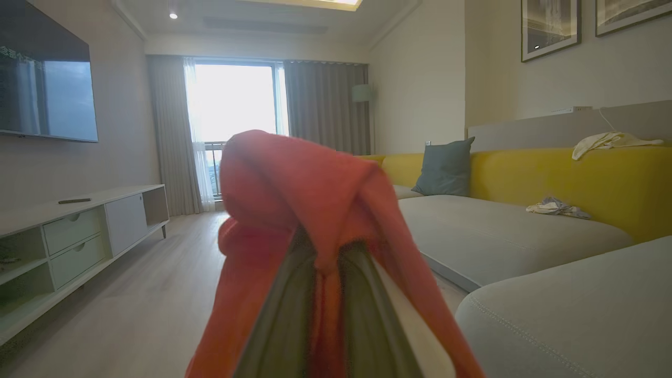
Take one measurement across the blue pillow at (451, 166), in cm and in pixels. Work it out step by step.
Physical size ≈ 37.3 cm
Opposite edges: (422, 163), (470, 168)
Size in the image = √((470 − 422)² + (168 − 163)²) = 48 px
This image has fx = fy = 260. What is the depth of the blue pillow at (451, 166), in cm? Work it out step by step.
Depth = focal length × physical size / size in the image = 260 × 37.3 / 48 = 202.0 cm
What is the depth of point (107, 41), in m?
2.128
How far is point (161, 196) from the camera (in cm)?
218.6
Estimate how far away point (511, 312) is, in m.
0.521
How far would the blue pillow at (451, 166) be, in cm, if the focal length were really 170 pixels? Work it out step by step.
Depth = focal length × physical size / size in the image = 170 × 37.3 / 48 = 132.1 cm
